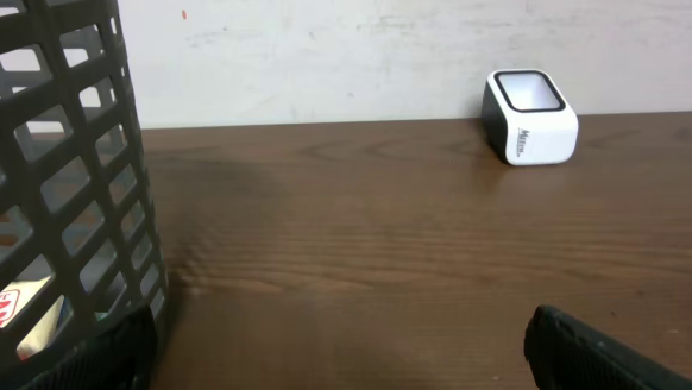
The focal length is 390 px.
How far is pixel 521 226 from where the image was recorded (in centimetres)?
38.8

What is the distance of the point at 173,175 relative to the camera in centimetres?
48.8

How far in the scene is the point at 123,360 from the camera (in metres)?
0.081

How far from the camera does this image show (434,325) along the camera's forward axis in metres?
0.293

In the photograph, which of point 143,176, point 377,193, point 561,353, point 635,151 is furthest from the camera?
point 635,151

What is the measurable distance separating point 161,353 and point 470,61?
21.12 inches

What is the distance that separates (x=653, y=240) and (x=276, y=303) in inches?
13.85

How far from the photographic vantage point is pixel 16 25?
0.394 ft

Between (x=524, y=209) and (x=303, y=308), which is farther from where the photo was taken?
(x=524, y=209)

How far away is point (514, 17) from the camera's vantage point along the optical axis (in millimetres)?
540

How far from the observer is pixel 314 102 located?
0.602 m

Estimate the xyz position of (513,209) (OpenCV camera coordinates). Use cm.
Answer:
(17.7, 1.6, 41.2)

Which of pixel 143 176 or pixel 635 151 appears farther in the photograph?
pixel 635 151

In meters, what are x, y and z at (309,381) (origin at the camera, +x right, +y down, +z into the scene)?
(-0.024, 0.124, 0.257)

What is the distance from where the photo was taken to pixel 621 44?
56.5 cm

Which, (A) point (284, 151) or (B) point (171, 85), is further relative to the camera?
(B) point (171, 85)

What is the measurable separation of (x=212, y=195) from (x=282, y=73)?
232 mm

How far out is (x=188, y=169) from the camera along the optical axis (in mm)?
499

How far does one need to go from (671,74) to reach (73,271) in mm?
780

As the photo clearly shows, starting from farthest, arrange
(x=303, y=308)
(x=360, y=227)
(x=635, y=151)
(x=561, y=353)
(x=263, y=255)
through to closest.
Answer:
(x=635, y=151) > (x=360, y=227) > (x=263, y=255) > (x=303, y=308) > (x=561, y=353)

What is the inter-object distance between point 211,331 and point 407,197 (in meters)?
0.245

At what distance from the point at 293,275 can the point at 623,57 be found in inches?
23.11

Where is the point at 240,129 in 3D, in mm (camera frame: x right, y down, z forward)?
(-167, -105, 606)
